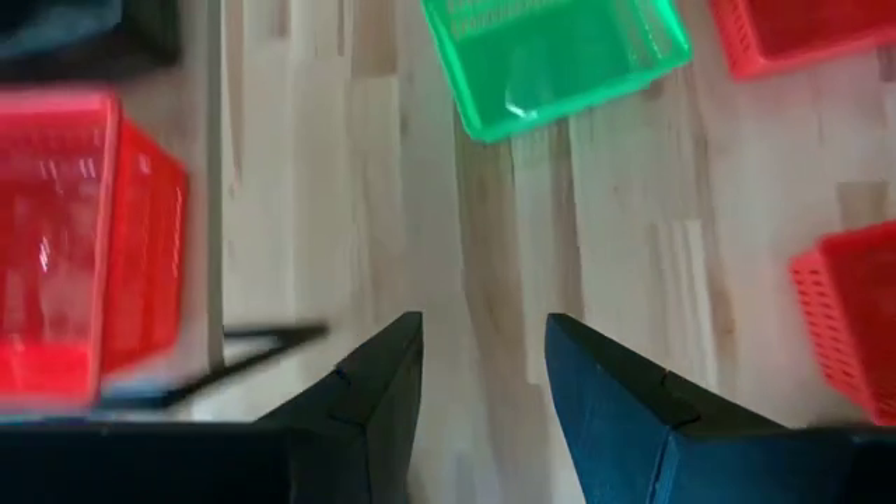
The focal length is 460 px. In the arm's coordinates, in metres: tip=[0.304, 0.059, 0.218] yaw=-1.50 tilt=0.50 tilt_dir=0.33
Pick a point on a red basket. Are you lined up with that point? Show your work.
Red basket: at (60, 142)
Spot straight below the gripper: (510, 321)
Gap right in the image ≈ -0.196 m
Gap up in the image ≈ 0.083 m
Image right, in the arm's axes = (cos(yaw), sin(yaw)) = (cos(-1.50), sin(-1.50)) = (0.071, -0.997)
Image up, in the arm's axes = (-sin(yaw), cos(yaw)) = (0.997, 0.071)
Move = gap right · image right + gap up · image up = -0.196 · (0.071, -0.997) + 0.083 · (0.997, 0.071) = (0.069, 0.201) m
Target = tip + move = (0.304, 0.059) + (0.069, 0.201) = (0.373, 0.260) m
Length of the move = √(0.069² + 0.201²) = 0.213 m
Lined up (within 0.02 m)? 0.213 ≥ 0.02, so no
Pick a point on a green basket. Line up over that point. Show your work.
Green basket: at (542, 56)
Spot straight below the gripper: (510, 321)
Gap right in the image ≈ 0.031 m
Gap up in the image ≈ 0.206 m
Image right, in the arm's axes = (cos(yaw), sin(yaw)) = (cos(-1.50), sin(-1.50)) = (0.071, -0.997)
Image up, in the arm's axes = (-sin(yaw), cos(yaw)) = (0.997, 0.071)
Move = gap right · image right + gap up · image up = 0.031 · (0.071, -0.997) + 0.206 · (0.997, 0.071) = (0.208, -0.016) m
Target = tip + move = (0.304, 0.059) + (0.208, -0.016) = (0.512, 0.043) m
Length of the move = √(0.208² + (-0.016)²) = 0.209 m
Lined up to begin with (within 0.02 m)? 0.209 ≥ 0.02, so no
